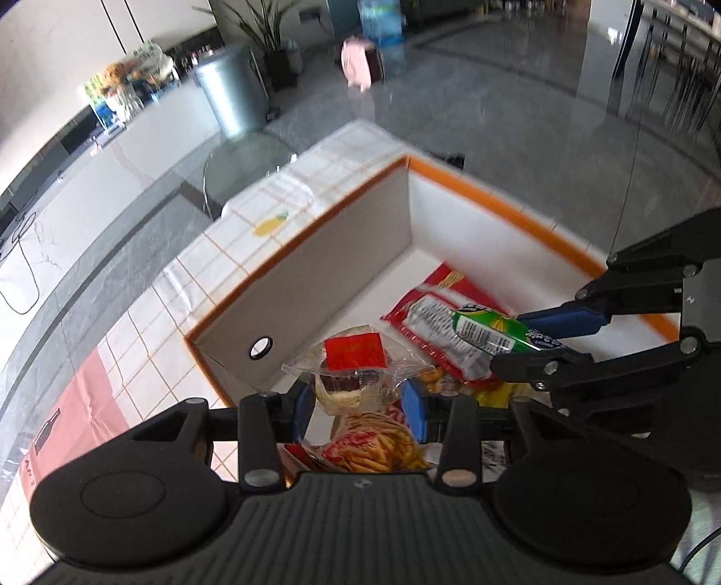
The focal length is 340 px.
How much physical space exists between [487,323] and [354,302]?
6.36 inches

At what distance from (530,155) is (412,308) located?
101.9 centimetres

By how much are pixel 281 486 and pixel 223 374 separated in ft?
0.564

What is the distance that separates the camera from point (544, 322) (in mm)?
160

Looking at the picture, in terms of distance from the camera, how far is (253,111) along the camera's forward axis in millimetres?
1233

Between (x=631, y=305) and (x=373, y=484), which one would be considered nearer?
(x=373, y=484)

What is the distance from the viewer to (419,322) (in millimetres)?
267

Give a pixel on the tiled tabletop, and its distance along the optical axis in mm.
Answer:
(289, 198), 402 mm

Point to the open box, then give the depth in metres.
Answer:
(352, 234), 0.255 metres

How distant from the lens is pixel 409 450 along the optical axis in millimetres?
191

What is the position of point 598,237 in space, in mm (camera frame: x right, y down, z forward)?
(688, -184, 783)

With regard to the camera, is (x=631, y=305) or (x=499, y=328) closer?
(x=631, y=305)

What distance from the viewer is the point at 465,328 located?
179 millimetres

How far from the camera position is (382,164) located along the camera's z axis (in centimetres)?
42.0

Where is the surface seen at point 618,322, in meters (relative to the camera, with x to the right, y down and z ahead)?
(0.182, 0.015, 0.185)

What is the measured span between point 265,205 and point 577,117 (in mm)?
1458

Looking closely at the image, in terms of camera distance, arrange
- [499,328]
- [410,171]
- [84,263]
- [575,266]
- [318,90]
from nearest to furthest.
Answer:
1. [499,328]
2. [575,266]
3. [410,171]
4. [84,263]
5. [318,90]

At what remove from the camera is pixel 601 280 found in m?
0.136

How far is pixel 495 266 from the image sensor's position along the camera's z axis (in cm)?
26.4

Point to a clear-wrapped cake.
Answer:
[356,374]
